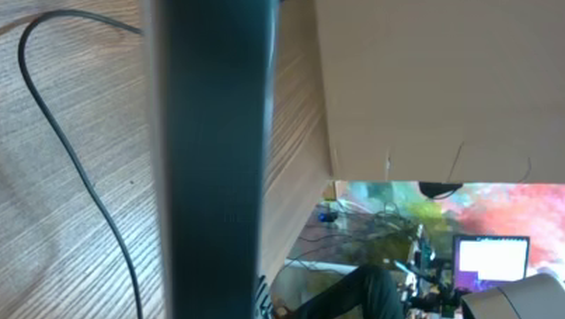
The spot at pixel 69,73 is how far from the camera (centimetres)? Number only. Answer: 32.5
The spot at pixel 428,54 is how far from the camera (centimetres)? Number only. Answer: 78.8
The spot at pixel 386,190 is how far from the camera (centimetres)? Number only. Answer: 251.5
The spot at pixel 330,243 is how far from the camera (centimetres)? Number only. Answer: 243.5
The spot at pixel 67,9 is how far from the camera (centimetres)? Number only. Answer: 32.1
The spot at pixel 310,243 is how far from the camera (centimetres)? Number only. Answer: 241.4
Range to the spot at pixel 53,158 (centimetres)? Number only. Answer: 31.2
